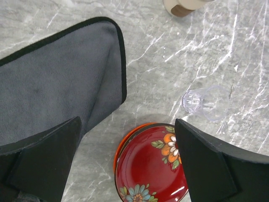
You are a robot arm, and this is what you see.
Input: Please report the left/right offset of the black cloth at (x=54, y=92) from the gripper.
Output: Measured left/right from the fingertips, the black cloth at (x=54, y=92) sits 12.2 cm to the left.
Input: Robot, how far forward along the approach axis is the black cloth at (x=54, y=92) from your fingertips?
Output: The fingertips would draw even with the black cloth at (x=54, y=92) after a forward move of 9.6 cm.
